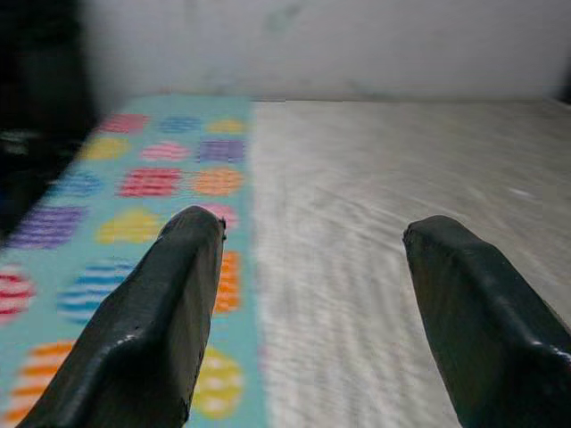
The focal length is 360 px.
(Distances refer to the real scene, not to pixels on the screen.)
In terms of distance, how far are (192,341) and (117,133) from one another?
112.6cm

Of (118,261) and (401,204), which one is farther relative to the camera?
(401,204)

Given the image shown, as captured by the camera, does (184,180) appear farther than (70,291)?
Yes

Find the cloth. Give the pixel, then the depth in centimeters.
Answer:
(153, 184), 85.6 centimeters

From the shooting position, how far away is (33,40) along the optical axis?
0.902 meters

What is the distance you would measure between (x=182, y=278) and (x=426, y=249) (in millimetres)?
59

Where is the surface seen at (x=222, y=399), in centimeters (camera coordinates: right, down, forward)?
(-7.7, 23.5, 45.6)

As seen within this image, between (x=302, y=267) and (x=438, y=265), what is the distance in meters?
0.578

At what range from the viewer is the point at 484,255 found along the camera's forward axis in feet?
0.241

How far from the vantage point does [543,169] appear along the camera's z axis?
0.965 m

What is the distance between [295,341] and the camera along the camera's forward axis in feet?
1.735

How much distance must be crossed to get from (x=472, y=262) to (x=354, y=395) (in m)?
0.459

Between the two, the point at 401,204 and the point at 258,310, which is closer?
the point at 258,310

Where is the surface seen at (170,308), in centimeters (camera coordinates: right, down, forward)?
(-1.9, 1.6, 6.1)

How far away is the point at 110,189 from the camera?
83.5cm

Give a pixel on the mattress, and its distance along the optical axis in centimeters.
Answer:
[374,196], 84.2 centimeters

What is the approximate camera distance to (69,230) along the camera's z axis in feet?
2.355

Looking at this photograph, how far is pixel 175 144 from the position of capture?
1016 mm

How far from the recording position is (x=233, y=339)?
525 mm
